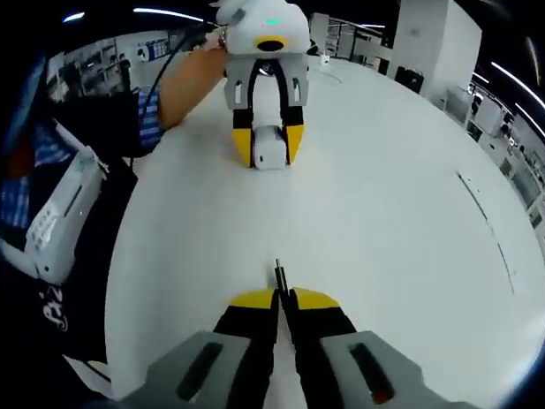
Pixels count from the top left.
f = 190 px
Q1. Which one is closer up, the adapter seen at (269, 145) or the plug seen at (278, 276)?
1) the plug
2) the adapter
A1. 1

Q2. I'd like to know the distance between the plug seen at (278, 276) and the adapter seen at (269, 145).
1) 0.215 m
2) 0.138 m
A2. 2

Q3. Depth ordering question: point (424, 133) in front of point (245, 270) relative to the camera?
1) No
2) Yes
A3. 1

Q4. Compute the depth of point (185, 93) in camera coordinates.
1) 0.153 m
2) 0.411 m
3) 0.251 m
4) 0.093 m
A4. 3

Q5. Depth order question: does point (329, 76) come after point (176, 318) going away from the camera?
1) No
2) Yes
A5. 2

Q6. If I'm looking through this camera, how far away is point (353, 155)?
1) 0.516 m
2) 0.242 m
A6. 2

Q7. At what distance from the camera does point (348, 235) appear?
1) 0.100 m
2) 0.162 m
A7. 2

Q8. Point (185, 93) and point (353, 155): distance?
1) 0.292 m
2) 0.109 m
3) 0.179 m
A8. 1

